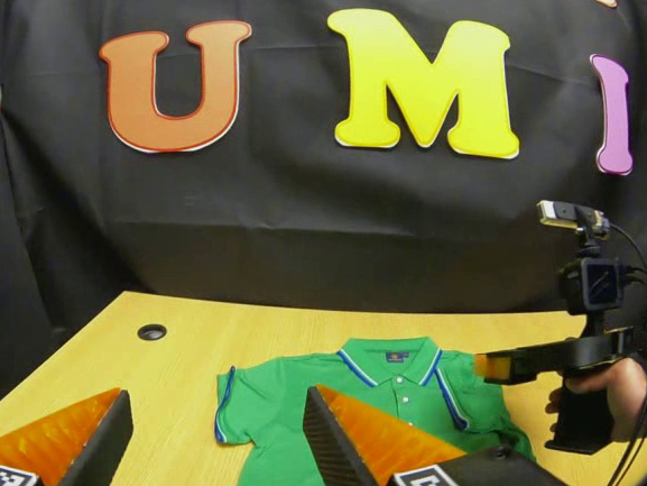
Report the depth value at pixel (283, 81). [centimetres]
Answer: 54.8 cm
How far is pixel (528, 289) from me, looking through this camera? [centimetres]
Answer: 65.2 cm
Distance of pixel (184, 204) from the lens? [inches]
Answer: 24.1 in
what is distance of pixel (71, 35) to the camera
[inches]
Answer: 18.8 in
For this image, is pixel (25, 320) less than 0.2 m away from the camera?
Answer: no
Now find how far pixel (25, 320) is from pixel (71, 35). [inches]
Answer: 28.2 in
